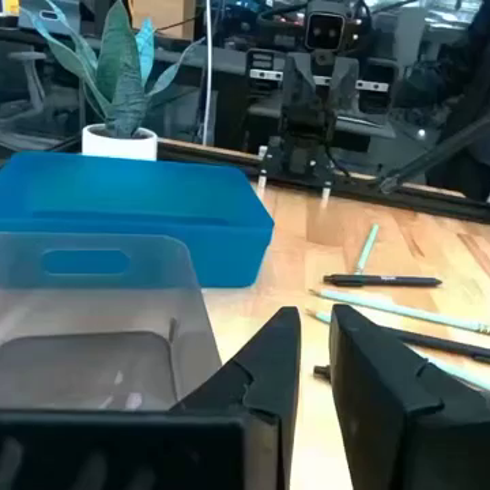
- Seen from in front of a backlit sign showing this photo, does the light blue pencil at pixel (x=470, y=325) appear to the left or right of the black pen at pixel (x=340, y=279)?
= right
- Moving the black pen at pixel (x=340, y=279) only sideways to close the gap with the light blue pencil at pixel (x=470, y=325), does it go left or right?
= right
